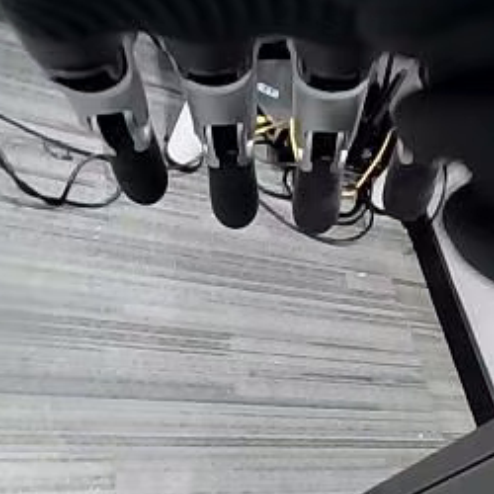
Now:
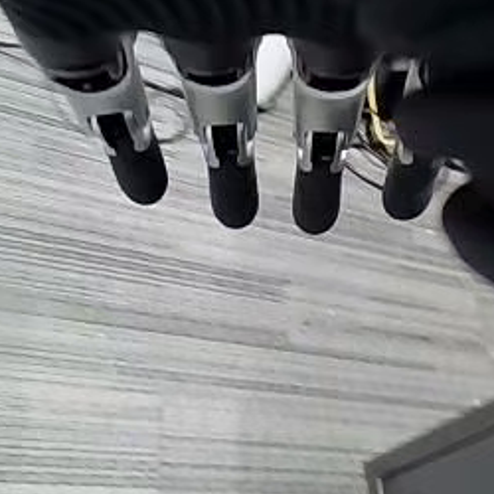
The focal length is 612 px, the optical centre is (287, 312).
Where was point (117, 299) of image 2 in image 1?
[60, 367]
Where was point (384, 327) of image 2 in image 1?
[327, 370]
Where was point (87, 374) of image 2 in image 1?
[34, 448]
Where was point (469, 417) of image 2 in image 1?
[412, 461]
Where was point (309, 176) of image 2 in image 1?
on the gripper
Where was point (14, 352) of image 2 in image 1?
out of view
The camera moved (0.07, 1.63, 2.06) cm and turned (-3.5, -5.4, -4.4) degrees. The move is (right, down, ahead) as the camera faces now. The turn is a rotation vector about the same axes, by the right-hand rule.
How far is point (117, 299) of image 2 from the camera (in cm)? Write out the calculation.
Same point in image 1: (60, 367)
Lens distortion: small
With the camera's turn undone = (60, 367) rotated by (3.5, 5.4, 4.4) degrees = (122, 314)
Disparity in y = 314 − 299 = 15 px
Pixels from centre = 314 − 312 = 2 px
Depth = (focal length × move down − pixels from centre × move ahead) / disparity = (612 × 1.63 − 2 × 2.06) / 15 = (997.56 − 4.12) / 15 = 993.44 / 15 = 66.2 cm
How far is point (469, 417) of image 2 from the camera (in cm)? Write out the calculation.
Same point in image 1: (412, 461)
Lens distortion: small
With the camera's turn undone = (412, 461) rotated by (3.5, 5.4, 4.4) degrees = (461, 436)
Disparity in y = 436 − 417 = 19 px
Pixels from centre = 436 − 312 = 124 px
Depth = (focal length × move down − pixels from centre × move ahead) / disparity = (612 × 1.63 − 124 × 2.06) / 19 = (997.56 − 255.44) / 19 = 742.12 / 19 = 39.1 cm
